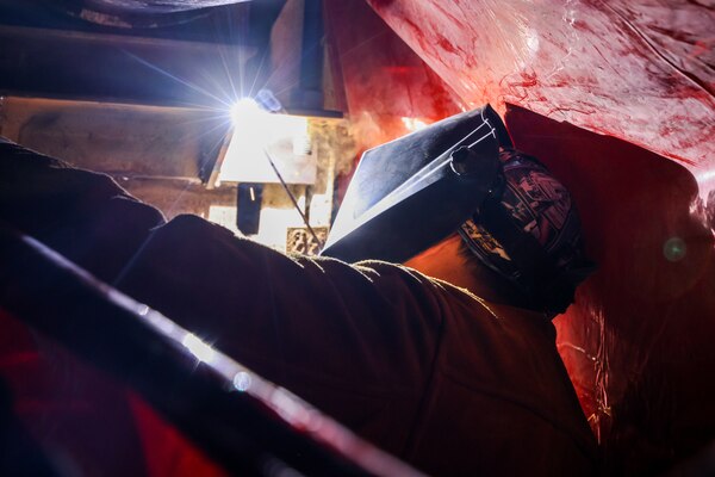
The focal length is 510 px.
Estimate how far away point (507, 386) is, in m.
0.488
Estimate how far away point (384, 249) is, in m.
0.663
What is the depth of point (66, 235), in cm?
35.9
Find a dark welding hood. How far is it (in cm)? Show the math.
Location: (420, 189)
Edges: (327, 255), (503, 124)
Apparent size = √((503 − 327)² + (255 − 124)²) = 219 px
Physical size ≈ 29.0 cm
Distance from the camera = focal length × physical size ÷ apparent size = 510 × 29.0 ÷ 219 = 67.5 cm
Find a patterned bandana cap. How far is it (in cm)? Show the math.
Location: (530, 233)
Edges: (499, 152), (561, 310)
Apparent size = √((561 − 499)² + (310 − 152)²) = 170 px
Physical size ≈ 22.0 cm
Distance from the camera = focal length × physical size ÷ apparent size = 510 × 22.0 ÷ 170 = 66.0 cm
